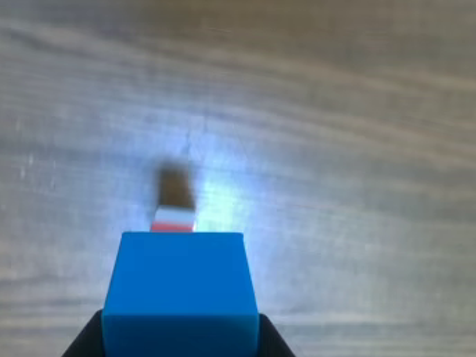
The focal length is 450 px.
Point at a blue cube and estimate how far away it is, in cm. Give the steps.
Pixel: (180, 313)
Edge pixels: (103, 326), (258, 326)
Size in pixels = 258 - 103 = 155 px
Physical size: about 2.5 cm
Depth = focal length * physical size / size in pixels = 450 * 2.5 / 155 = 7.3 cm
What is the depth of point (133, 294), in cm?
7.7
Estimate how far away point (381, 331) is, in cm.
31.8
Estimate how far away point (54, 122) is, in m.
0.287
